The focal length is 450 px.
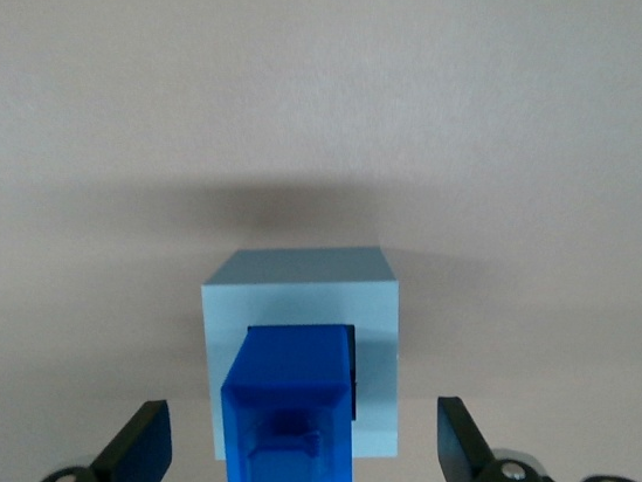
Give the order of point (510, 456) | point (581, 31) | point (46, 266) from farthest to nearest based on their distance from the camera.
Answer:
point (46, 266)
point (581, 31)
point (510, 456)

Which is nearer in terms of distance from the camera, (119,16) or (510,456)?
(510,456)

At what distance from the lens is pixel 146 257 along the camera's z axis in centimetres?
28.9

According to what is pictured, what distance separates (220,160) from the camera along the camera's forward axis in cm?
27.7

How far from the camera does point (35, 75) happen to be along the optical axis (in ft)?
0.885

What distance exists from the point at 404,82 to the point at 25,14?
0.223 meters

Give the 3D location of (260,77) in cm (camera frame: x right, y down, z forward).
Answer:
(-3.6, -9.7, 26.8)

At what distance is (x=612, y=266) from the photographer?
0.285 m

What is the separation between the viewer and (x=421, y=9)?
0.850ft

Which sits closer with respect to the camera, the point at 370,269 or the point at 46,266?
the point at 370,269

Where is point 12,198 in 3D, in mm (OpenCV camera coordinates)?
(-191, -27, 284)

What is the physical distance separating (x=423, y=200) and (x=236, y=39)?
0.484 ft

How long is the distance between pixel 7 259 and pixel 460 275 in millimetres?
289

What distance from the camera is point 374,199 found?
28.0cm

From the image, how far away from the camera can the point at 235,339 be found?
8.47 inches

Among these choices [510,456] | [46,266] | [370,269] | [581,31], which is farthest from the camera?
[46,266]

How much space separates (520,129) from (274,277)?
0.577 ft

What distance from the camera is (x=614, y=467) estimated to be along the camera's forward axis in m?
0.311

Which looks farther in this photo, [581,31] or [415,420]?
[415,420]

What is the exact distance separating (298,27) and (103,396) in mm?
269

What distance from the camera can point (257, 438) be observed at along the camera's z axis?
154 mm

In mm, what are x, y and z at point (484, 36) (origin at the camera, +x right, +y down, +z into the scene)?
(97, -121, 261)

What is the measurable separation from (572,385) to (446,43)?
0.239 meters
